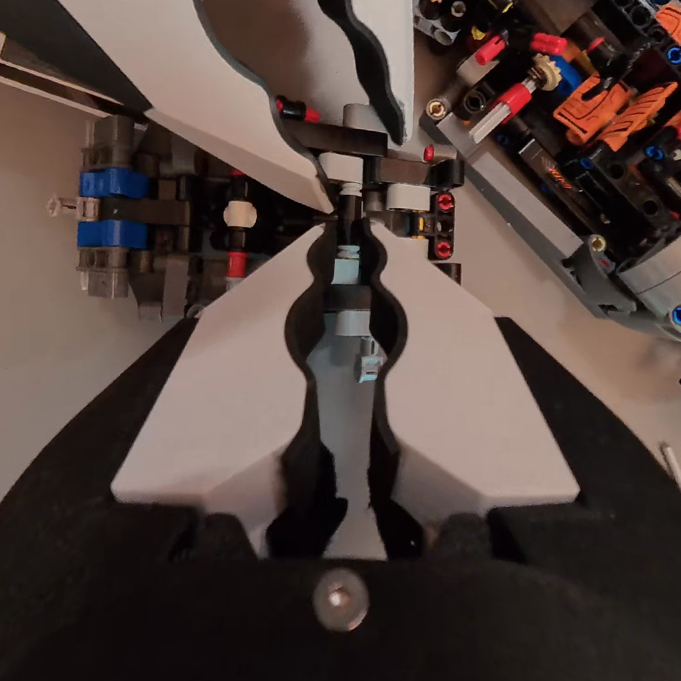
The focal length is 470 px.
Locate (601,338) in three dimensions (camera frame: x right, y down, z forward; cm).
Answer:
(9.9, -0.2, 17.8)

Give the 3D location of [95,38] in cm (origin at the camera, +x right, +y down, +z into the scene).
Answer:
(-4.6, -5.7, 8.2)

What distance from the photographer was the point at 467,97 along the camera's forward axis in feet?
0.483

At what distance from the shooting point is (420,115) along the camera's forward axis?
0.544ft

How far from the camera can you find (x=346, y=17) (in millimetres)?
100

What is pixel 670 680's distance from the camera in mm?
49

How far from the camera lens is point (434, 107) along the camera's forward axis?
155 millimetres

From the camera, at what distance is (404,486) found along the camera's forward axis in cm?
7.6

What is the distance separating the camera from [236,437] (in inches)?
2.90

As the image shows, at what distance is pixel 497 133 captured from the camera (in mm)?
161

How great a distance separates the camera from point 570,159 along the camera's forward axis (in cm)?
15.4

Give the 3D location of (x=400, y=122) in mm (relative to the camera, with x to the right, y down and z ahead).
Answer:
(18, -63, 128)
